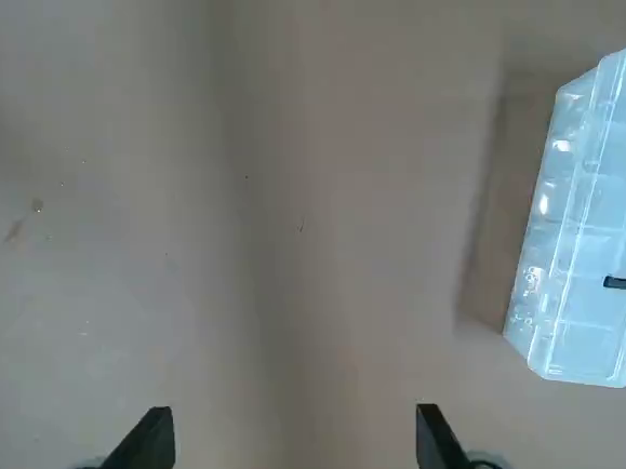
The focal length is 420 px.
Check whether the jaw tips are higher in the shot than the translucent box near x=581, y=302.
No.
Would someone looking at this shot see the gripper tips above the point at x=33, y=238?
No.
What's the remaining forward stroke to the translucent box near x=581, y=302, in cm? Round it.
~32 cm.
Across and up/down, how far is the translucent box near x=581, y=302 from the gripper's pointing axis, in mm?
304 mm right, 29 mm down.
